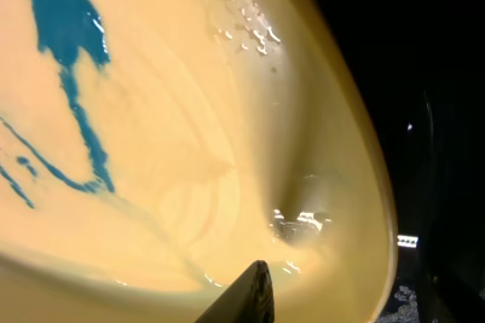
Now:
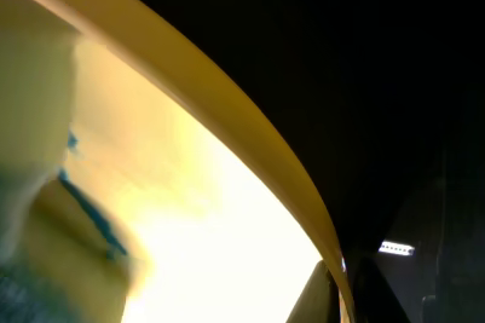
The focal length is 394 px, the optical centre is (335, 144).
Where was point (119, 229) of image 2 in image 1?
[35, 194]
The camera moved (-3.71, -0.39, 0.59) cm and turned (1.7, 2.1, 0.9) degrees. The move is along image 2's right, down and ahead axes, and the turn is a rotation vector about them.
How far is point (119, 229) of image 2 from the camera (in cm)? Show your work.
Match in image 1: (35, 194)
Lens distortion: small
With the camera's turn undone = (35, 194) rotated by (-1.7, -2.1, -0.9) degrees = (11, 213)
Shift in x = 11 - 119 = -108 px
Pixels from centre = 11 - 335 = -324 px
Depth = (focal length · move right - pixels from centre · move ahead) / shift = (394 · (-3.71) - (-324) · 0.59) / (-108) = (-1461.74 - (-191.16)) / (-108) = -1270.58 / (-108) = 11.8 cm
